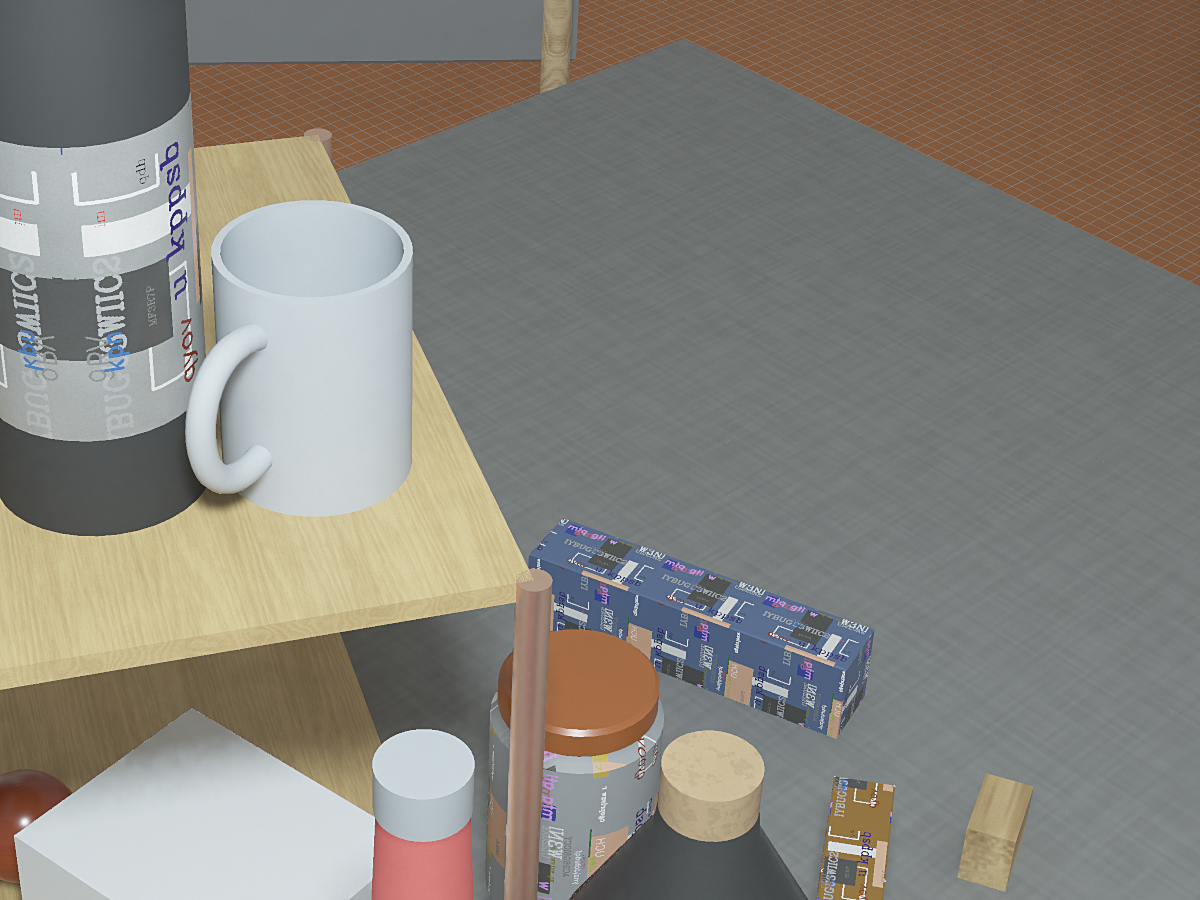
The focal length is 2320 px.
the spot at (957, 519)/the jar at (581, 759) closer to camera: jar at (581, 759)
camera-to-block at (995, 832) distance (centimetres): 105
estimated depth of the spot at (513, 401) (centimetres): 137
range to the mug at (307, 360) (centimetres): 78
nearer item, the box at (709, 627) vs the spot at (1180, 39): box at (709, 627)
